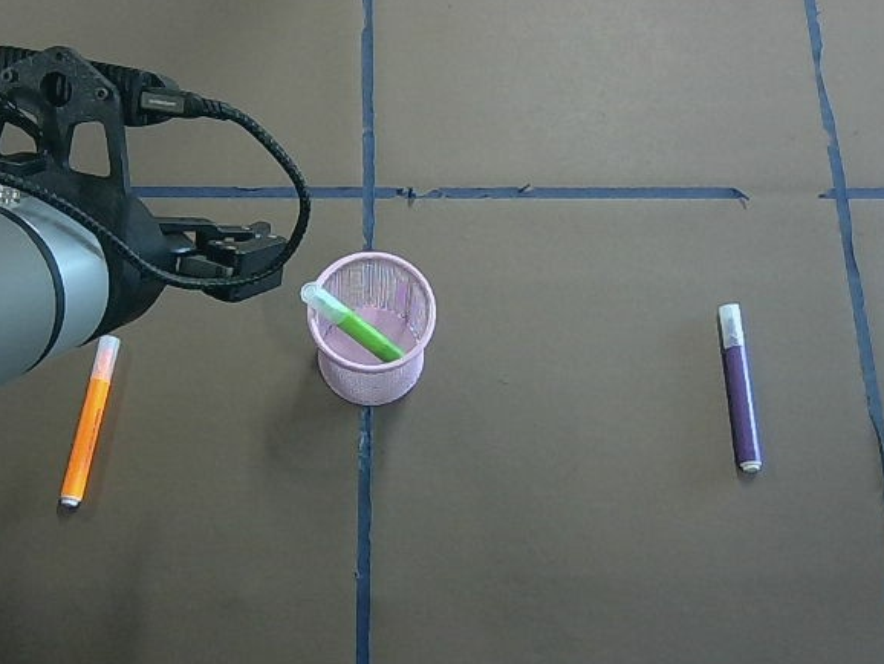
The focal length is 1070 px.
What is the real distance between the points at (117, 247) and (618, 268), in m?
0.509
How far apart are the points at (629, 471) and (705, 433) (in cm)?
6.9
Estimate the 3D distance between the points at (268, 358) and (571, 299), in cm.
24.7
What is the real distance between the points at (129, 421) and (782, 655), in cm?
51.4
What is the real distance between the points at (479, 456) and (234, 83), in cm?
38.9
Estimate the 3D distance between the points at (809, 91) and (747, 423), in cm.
31.7
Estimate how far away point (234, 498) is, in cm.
80.6
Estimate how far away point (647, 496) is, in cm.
81.2
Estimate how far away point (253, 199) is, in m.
0.892
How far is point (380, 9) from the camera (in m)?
0.964
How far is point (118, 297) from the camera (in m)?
0.487
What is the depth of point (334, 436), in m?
0.825
